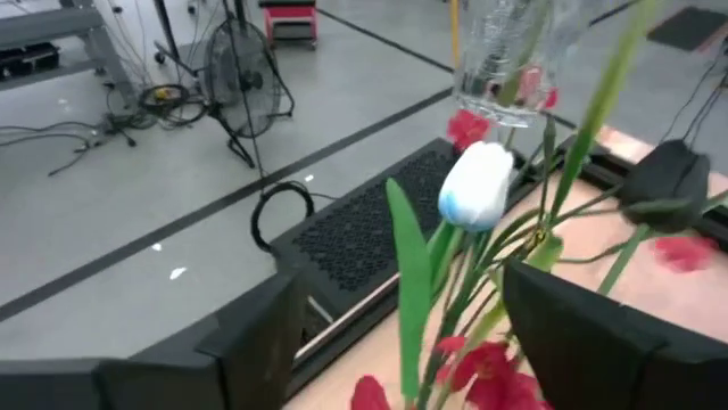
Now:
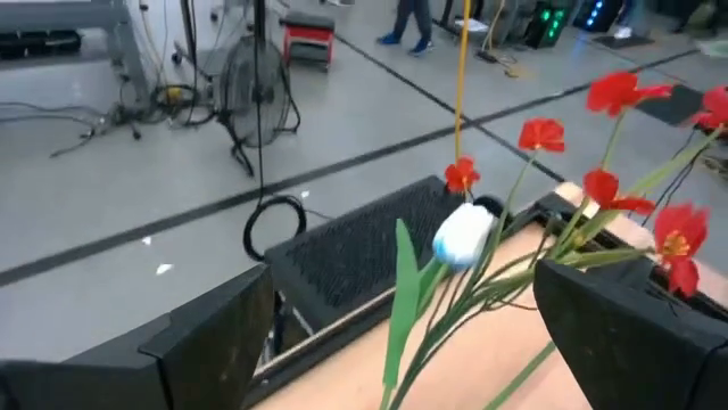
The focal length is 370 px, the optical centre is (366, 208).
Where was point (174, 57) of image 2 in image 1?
[157, 56]
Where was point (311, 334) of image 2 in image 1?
[331, 321]
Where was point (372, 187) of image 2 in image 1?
[377, 161]
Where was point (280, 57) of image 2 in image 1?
[263, 40]
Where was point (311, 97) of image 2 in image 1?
[301, 77]
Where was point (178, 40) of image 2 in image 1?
[157, 38]
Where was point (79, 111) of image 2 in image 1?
[69, 126]
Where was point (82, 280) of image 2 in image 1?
[99, 295]
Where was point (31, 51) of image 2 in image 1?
[10, 71]
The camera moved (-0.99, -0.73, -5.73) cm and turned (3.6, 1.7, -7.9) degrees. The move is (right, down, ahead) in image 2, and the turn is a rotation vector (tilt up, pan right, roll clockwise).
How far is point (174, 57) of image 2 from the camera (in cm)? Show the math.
Match in image 1: (157, 56)
Lens distortion: small
Corrected for the turn = (157, 56) rotated by (-3.6, -1.7, 7.9) degrees = (169, 53)
Parallax in x = 169 - 174 = -5 px, too small to triangulate
Depth by eye ≈ 269.3 cm
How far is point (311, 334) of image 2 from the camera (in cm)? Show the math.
Match in image 1: (331, 321)
Lens distortion: small
Corrected for the turn = (331, 321) rotated by (-3.6, -1.7, 7.9) degrees = (302, 341)
Parallax in x = 302 - 311 = -9 px, too small to triangulate
Depth by eye ≈ 77.8 cm
